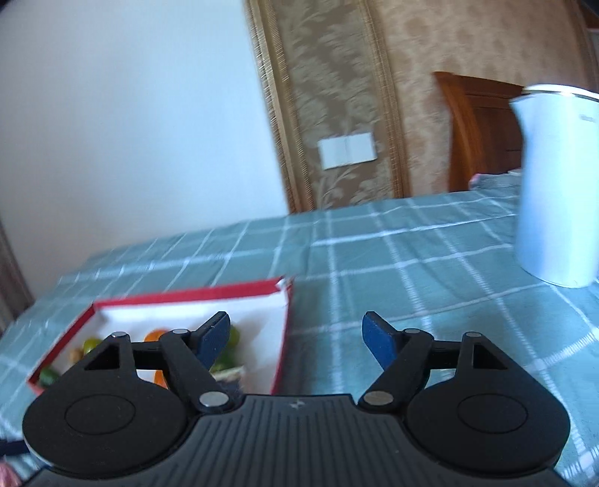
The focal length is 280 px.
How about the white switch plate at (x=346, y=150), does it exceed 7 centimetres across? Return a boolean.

true

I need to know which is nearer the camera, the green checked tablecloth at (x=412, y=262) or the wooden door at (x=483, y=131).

the green checked tablecloth

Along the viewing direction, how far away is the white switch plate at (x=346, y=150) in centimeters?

around 80.1 centimetres

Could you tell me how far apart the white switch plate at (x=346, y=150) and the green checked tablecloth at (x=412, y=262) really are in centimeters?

around 55.7 centimetres

